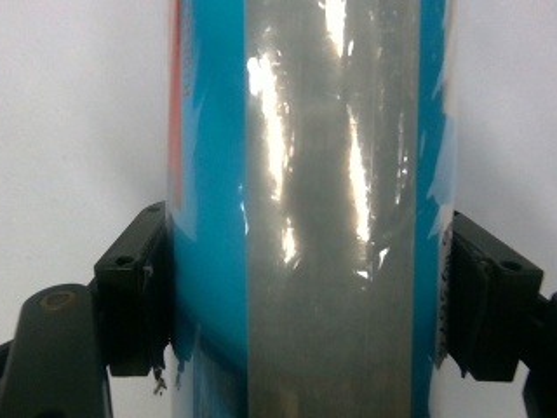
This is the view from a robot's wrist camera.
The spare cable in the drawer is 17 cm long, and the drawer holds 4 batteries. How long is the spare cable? The spare cable is 17 cm long.
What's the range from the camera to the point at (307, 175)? roughly 6.1 cm
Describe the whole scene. A blue object with a wide silver-grey band down its middle fills the centre of the view, and its clear wrapping reflects bright highlights. Black gripper fingers are on either side of it. The background is a plain, pale surface.
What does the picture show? A blue and silver-grey object with a shiny clear wrapping sits between two black gripper fingers over a pale surface.
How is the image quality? Slightly soft, with bright glare
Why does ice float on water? Ice floats because it is less dense than liquid water.
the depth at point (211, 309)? roughly 6.7 cm
